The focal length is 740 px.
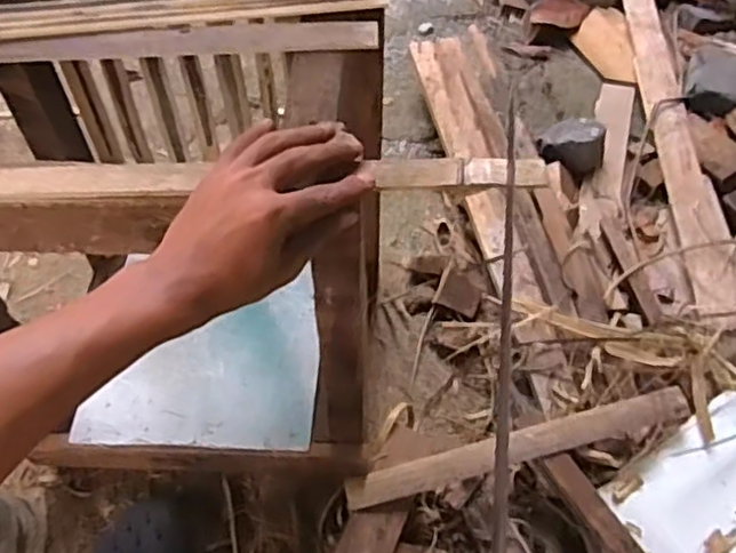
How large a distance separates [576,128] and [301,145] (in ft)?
2.78

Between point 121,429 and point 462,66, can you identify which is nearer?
point 121,429

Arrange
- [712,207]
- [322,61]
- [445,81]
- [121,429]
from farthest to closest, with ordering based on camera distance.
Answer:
[445,81], [712,207], [121,429], [322,61]

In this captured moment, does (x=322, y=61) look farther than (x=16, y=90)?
No

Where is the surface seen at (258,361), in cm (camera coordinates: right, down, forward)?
(-13.7, 10.7, 92.0)

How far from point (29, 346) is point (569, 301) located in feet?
2.59

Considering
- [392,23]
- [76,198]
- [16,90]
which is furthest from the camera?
[392,23]

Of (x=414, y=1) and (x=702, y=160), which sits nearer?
(x=702, y=160)

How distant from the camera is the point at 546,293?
1.02 metres

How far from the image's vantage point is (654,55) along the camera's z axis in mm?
1327

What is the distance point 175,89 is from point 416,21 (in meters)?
0.78

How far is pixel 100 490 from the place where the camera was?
952 mm

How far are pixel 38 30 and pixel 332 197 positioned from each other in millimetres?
328

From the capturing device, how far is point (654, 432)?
34.25 inches

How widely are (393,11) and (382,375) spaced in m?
0.86

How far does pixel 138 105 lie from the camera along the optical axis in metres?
0.90

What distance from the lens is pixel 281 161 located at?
1.493ft

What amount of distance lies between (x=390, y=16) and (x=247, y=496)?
103.4cm

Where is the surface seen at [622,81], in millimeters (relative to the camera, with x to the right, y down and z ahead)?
(477, -366, 1380)

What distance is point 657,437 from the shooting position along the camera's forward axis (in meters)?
0.87

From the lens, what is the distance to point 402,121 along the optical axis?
136.6cm

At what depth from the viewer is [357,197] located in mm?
476

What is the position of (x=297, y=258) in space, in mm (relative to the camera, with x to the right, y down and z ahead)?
(-45, -11, 466)
